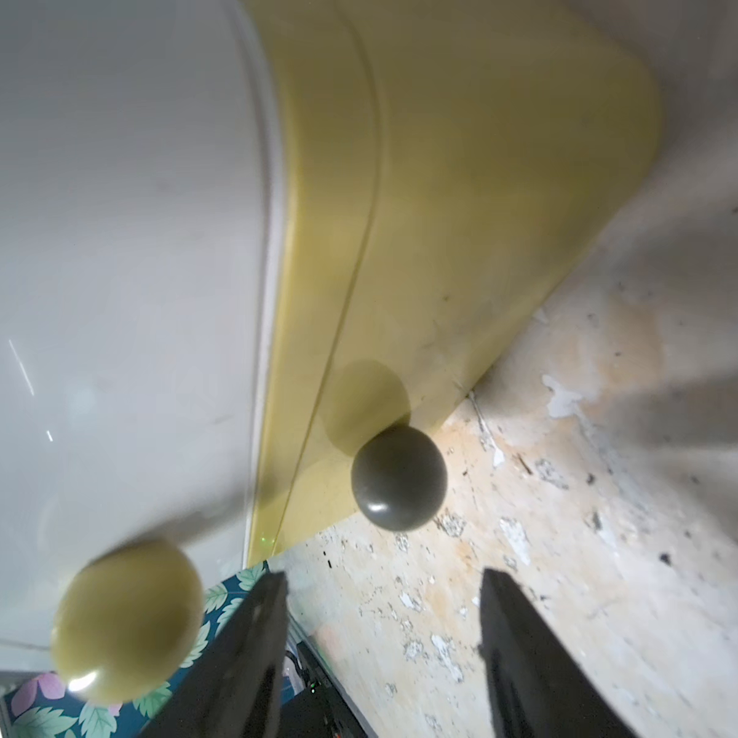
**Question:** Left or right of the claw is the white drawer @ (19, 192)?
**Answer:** left

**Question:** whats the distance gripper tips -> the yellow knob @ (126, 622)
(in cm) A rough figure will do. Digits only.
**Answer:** 5

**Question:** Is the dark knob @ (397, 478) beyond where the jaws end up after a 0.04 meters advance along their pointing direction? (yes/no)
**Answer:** no

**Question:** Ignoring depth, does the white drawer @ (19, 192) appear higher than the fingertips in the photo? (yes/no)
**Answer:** yes

